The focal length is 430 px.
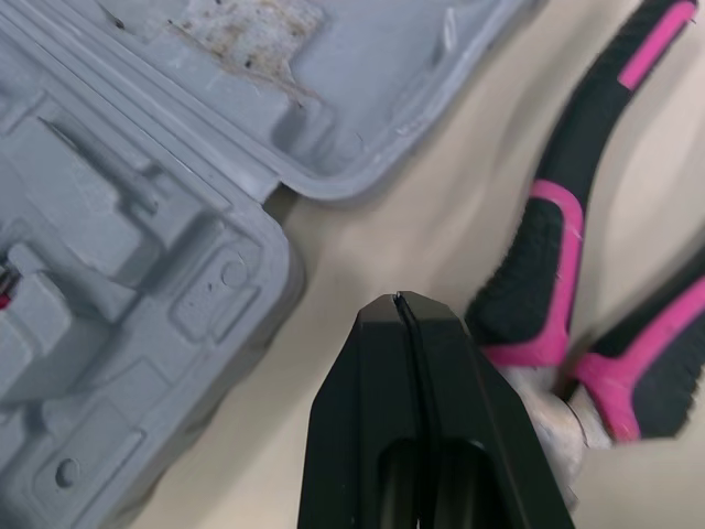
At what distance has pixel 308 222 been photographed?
0.417 ft

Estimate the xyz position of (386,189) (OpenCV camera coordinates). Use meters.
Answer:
(0.009, -0.023, 0.126)

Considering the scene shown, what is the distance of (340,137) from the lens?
0.129 meters

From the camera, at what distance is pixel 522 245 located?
9.8 centimetres

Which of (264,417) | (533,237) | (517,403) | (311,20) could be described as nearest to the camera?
(517,403)

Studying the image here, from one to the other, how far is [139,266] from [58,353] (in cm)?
3.2

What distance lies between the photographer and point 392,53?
137 millimetres

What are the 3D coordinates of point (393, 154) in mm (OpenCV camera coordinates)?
(10, -30, 114)

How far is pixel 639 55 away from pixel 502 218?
51 mm

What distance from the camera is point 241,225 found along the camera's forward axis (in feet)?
0.378

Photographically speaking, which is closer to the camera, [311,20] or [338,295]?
[338,295]

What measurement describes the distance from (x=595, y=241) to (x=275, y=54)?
0.117 meters

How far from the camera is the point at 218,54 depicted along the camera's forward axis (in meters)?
0.144

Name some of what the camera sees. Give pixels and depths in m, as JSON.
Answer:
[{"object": "tool case", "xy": [143, 220], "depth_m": 0.128}]

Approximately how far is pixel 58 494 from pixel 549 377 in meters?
0.123

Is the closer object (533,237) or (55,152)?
(533,237)

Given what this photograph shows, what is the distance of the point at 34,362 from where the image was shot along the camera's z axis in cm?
11.7

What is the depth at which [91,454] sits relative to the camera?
0.111 meters
